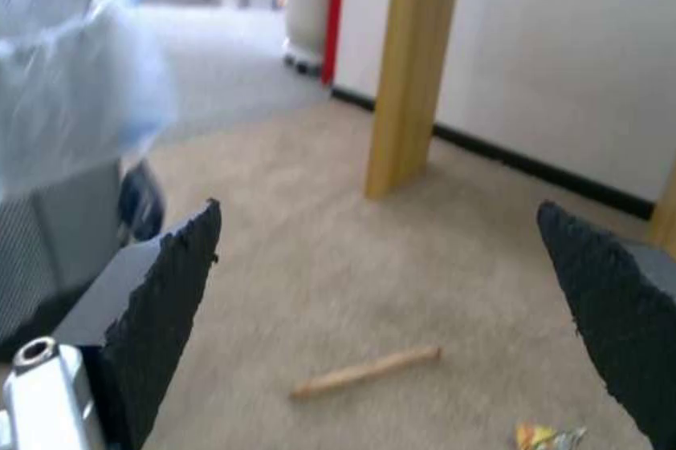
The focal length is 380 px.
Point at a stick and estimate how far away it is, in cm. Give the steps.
Location: (366, 370)
Opposite edges: (289, 394), (442, 349)
Size in the image = √((442 − 289)² + (394 − 349)²) = 159 px
Actual size ≈ 24.0 cm
Distance = focal length × actual size / size in the image = 380 × 24.0 / 159 = 57.4 cm
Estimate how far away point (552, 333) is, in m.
0.671
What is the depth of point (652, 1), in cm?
112.1
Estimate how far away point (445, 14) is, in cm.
111.4
